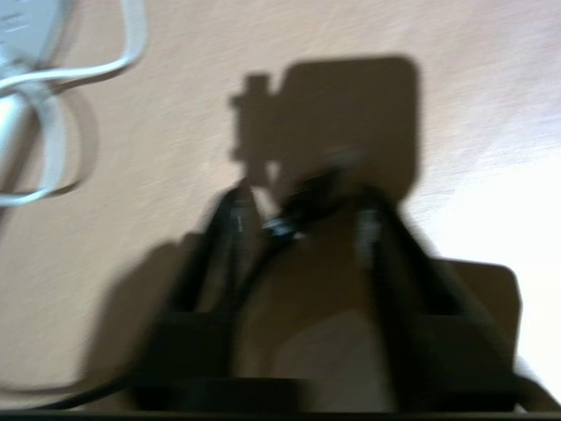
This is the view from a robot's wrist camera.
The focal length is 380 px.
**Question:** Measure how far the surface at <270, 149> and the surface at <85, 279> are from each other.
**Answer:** 10.3 cm.

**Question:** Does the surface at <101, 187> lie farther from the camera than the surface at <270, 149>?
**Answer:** Yes.

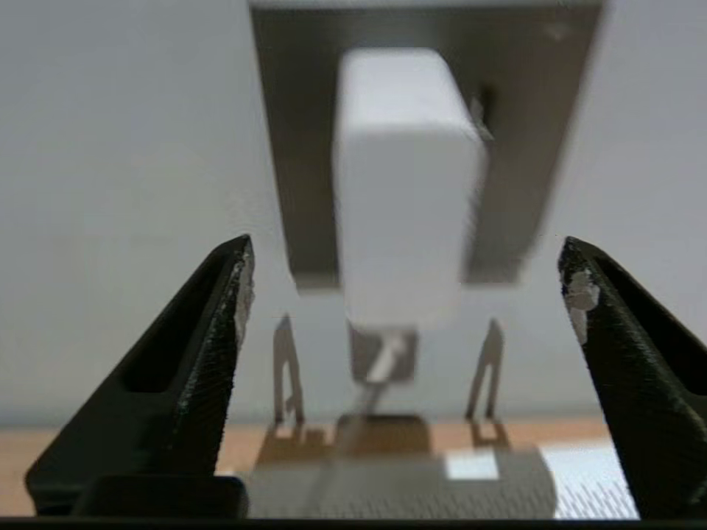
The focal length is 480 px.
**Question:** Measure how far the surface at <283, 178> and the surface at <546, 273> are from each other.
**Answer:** 11.8 cm.

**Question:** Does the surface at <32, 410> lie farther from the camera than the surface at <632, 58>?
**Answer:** Yes.

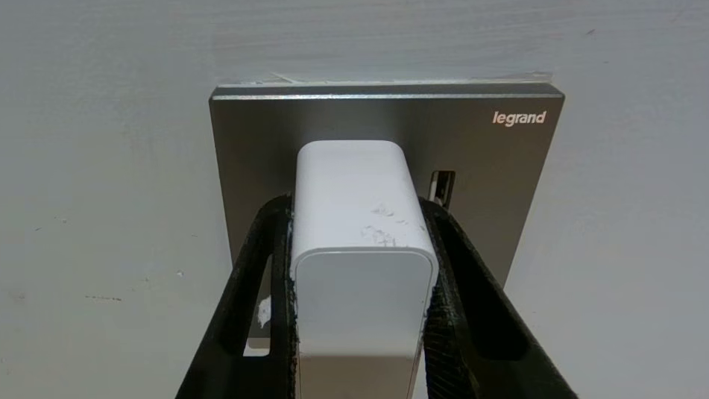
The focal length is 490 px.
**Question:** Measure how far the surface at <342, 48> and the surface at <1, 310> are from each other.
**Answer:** 16.3 cm.

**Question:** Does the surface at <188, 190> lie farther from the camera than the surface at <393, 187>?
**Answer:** Yes.

